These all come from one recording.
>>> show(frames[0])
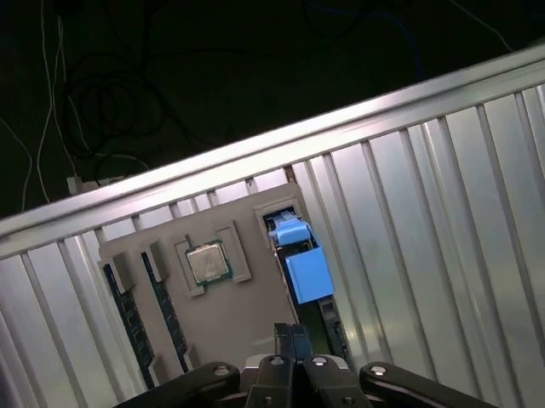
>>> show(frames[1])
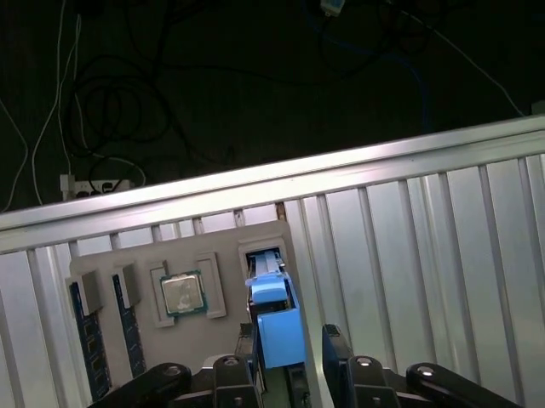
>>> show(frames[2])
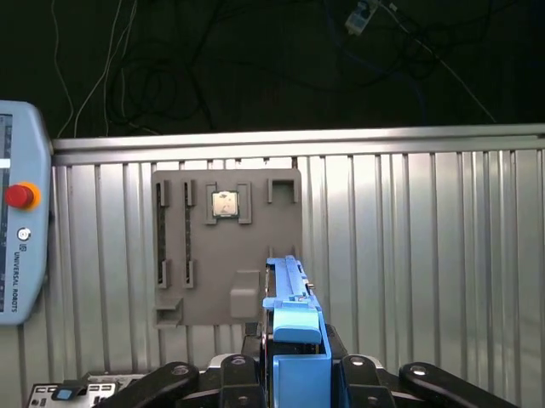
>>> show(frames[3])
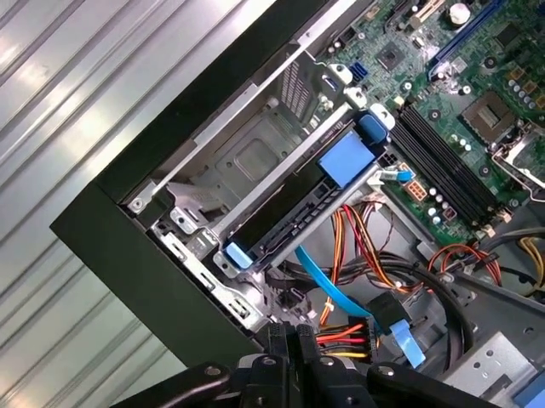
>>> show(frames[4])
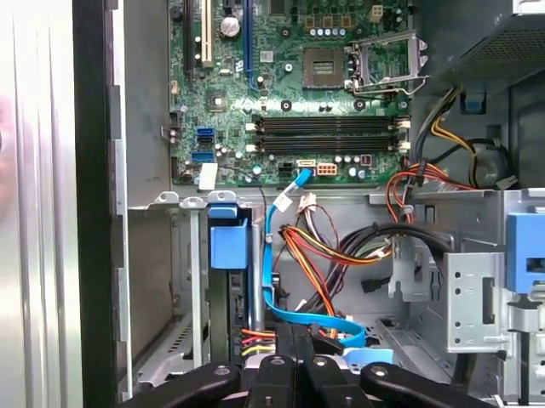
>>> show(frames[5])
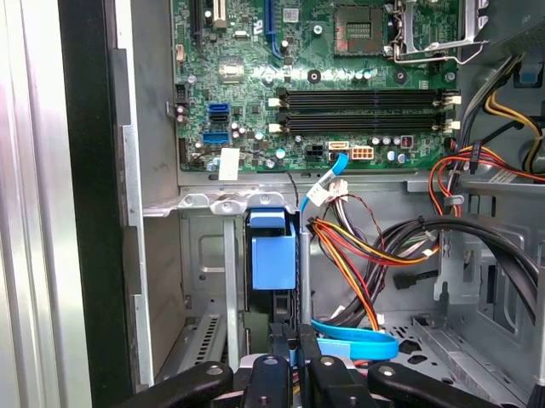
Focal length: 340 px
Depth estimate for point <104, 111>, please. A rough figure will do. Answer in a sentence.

From the lens, point <104, 111> is about 14 centimeters away.

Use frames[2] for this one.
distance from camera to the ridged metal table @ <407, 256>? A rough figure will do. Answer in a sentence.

The ridged metal table @ <407, 256> lies at roughly 49 centimeters from the camera.

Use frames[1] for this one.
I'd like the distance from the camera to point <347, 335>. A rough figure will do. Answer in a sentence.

Point <347, 335> appears at a camera distance of 32 centimeters.

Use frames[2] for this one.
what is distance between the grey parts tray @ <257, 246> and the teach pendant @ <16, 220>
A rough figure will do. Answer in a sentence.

The Euclidean distance from the grey parts tray @ <257, 246> to the teach pendant @ <16, 220> measures 32 centimeters.

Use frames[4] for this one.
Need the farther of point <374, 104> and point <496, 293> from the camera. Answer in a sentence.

As for point <374, 104> and point <496, 293>, the farther away is point <374, 104>.

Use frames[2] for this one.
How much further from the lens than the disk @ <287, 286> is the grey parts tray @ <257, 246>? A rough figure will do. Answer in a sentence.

Relative to the camera, the grey parts tray @ <257, 246> is deeper than the disk @ <287, 286> by 29 centimeters.

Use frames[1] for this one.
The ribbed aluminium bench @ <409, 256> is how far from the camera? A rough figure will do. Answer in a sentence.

In camera coordinates, the ribbed aluminium bench @ <409, 256> has a depth of 32 centimeters.

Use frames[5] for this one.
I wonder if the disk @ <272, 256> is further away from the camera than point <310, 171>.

No

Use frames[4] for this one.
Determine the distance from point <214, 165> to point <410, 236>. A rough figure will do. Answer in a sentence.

The real-world distance between point <214, 165> and point <410, 236> is approximately 19 centimeters.

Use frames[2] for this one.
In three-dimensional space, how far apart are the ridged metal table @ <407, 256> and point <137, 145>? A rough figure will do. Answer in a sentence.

The estimated distance from point <137, 145> to the ridged metal table @ <407, 256> is 42 centimeters.

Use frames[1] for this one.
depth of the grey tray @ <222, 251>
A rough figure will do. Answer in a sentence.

The camera sees the grey tray @ <222, 251> at a depth of 31 centimeters.

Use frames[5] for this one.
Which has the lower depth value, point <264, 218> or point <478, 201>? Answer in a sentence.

In the depth comparison of point <264, 218> and point <478, 201>, the closer one is point <264, 218>.

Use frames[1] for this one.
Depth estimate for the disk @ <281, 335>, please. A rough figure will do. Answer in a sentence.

The disk @ <281, 335> is at a depth of 16 centimeters.

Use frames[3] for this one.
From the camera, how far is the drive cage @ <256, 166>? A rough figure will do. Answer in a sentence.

From where the picture was taken, the drive cage @ <256, 166> is about 34 centimeters away.

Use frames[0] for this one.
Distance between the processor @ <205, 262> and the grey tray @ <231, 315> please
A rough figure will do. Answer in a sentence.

The 3D distance between the processor @ <205, 262> and the grey tray @ <231, 315> comes to 6 centimeters.

